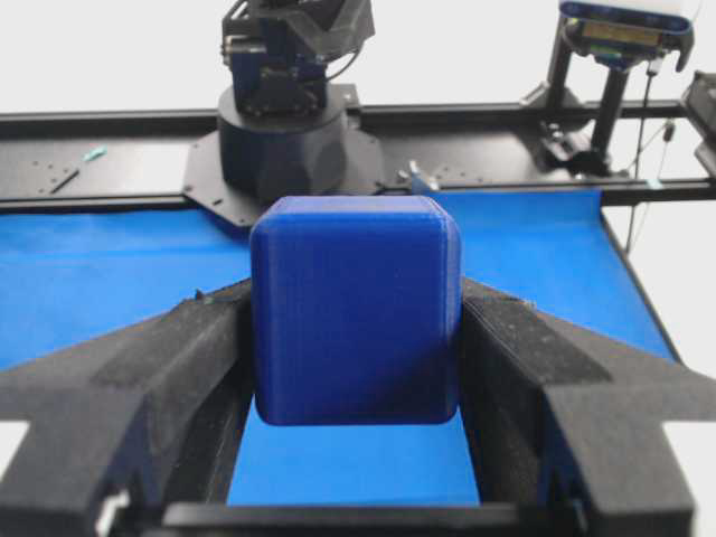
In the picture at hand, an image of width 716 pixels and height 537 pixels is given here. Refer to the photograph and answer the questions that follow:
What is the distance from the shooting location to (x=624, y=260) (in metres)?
0.66

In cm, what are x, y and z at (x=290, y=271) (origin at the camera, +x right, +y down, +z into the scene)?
(-1.0, 0.1, 12.9)

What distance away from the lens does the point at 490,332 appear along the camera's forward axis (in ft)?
0.38

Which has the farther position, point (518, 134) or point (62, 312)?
point (518, 134)

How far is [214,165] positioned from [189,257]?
11.7cm

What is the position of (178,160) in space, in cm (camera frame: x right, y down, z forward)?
(-18.2, -11.3, 77.6)

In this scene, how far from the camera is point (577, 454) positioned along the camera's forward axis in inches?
3.11

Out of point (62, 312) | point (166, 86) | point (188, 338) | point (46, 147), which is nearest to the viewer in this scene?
point (188, 338)

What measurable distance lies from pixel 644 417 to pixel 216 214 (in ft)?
1.98

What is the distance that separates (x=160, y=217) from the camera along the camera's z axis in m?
0.68

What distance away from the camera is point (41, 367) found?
0.10 metres

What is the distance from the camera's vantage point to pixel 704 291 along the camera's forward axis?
0.63 m

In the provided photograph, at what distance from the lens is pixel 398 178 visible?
29.16 inches

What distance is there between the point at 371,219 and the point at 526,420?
1.86 inches

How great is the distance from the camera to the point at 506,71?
3.163 feet

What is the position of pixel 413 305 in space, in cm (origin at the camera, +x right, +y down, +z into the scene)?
(1.2, 0.8, 13.0)

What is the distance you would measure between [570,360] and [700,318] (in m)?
0.57

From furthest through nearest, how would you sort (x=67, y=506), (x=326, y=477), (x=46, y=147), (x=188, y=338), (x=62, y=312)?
1. (x=46, y=147)
2. (x=62, y=312)
3. (x=326, y=477)
4. (x=188, y=338)
5. (x=67, y=506)

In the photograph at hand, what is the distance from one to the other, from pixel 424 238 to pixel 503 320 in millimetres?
20

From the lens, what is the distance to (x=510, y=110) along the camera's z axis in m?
0.84

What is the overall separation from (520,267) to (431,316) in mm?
538

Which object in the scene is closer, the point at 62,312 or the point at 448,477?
the point at 448,477
